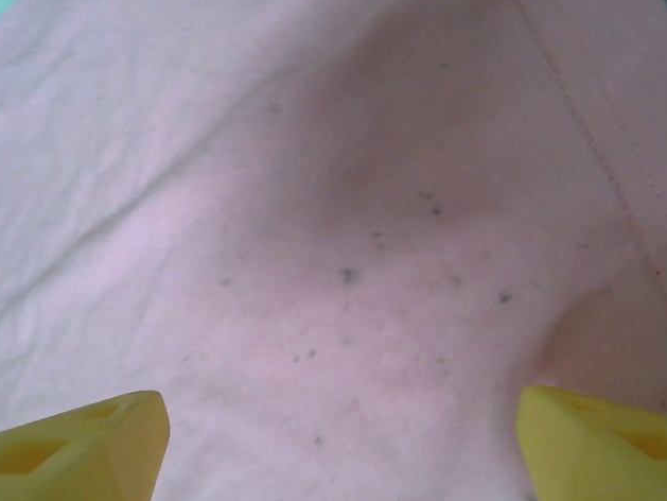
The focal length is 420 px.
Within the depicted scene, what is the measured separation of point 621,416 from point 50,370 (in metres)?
0.26

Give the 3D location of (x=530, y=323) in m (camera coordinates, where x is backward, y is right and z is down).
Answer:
(-0.103, 0.050, 0.018)

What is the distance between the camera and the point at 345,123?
0.13 metres

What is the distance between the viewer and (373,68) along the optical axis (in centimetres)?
12.1

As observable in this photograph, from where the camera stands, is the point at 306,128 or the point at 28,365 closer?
the point at 306,128

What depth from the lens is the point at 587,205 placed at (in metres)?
0.10

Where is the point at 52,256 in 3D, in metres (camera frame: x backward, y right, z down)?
(-0.219, -0.149, 0.003)

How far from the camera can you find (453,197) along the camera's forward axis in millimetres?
111

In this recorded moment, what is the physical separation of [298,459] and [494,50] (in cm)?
13.9

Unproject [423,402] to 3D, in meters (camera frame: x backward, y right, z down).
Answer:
(-0.118, 0.026, 0.044)

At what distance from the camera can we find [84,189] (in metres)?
0.20

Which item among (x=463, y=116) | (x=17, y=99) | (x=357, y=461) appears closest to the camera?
(x=463, y=116)

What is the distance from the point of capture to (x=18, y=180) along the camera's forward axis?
9.21 inches

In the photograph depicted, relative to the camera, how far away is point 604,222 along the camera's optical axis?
0.09 meters

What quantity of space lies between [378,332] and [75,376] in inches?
6.94

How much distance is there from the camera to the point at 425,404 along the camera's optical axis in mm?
118

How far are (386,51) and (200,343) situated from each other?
0.409 feet

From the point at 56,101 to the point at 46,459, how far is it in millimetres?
200

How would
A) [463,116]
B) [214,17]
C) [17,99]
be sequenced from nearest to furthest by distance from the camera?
[463,116] → [214,17] → [17,99]

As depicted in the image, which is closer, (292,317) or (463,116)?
(463,116)

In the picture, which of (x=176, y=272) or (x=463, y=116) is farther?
(x=176, y=272)

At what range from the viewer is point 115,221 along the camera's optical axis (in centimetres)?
18.9

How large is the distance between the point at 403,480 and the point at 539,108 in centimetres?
11.0
